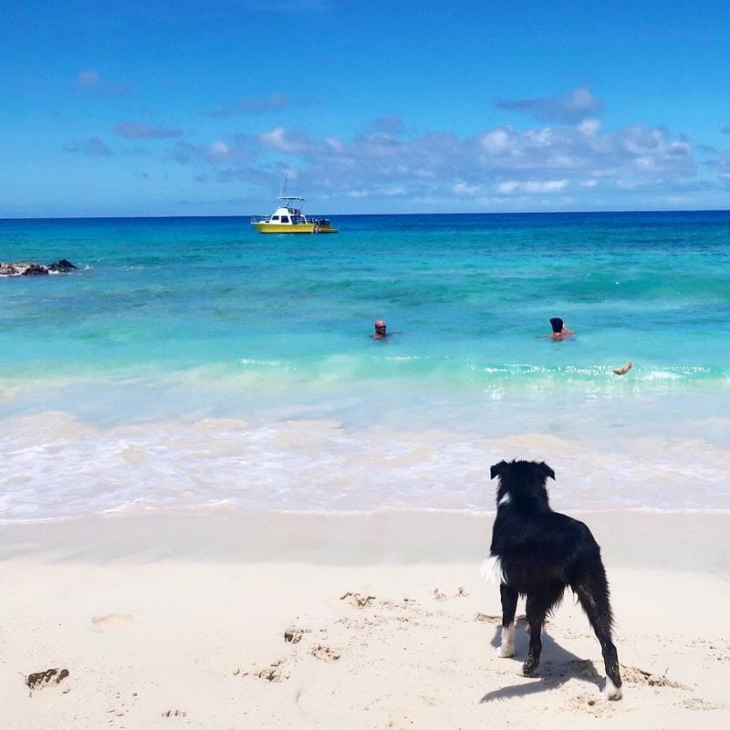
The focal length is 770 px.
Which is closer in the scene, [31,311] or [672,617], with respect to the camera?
[672,617]

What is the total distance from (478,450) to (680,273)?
951 inches

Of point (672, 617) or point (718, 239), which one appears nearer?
point (672, 617)

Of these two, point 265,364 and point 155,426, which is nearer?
point 155,426

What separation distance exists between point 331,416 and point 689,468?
4753 millimetres

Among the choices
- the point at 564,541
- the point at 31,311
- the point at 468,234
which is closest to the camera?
the point at 564,541

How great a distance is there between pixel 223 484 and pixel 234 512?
0.86 meters

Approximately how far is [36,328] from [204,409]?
382 inches

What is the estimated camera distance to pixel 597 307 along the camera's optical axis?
72.2 feet

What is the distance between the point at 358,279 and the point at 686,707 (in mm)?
26596

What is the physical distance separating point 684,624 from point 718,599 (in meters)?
0.53

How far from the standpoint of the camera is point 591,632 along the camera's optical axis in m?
5.09

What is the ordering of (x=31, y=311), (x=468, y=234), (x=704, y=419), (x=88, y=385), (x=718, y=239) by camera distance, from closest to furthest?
(x=704, y=419) < (x=88, y=385) < (x=31, y=311) < (x=718, y=239) < (x=468, y=234)

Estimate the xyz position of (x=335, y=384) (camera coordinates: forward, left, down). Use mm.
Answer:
(12953, 500, 331)

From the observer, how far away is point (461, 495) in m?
7.82

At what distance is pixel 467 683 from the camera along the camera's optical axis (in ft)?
14.8

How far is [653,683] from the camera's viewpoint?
4453mm

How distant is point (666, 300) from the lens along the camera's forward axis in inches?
918

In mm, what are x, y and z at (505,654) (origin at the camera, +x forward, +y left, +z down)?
(4754, -873, 1794)

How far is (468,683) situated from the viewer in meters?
4.49

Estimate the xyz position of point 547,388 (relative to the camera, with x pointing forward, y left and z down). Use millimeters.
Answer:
(12391, -2939, 376)

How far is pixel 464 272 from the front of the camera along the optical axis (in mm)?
32594

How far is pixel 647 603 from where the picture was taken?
5.48 metres
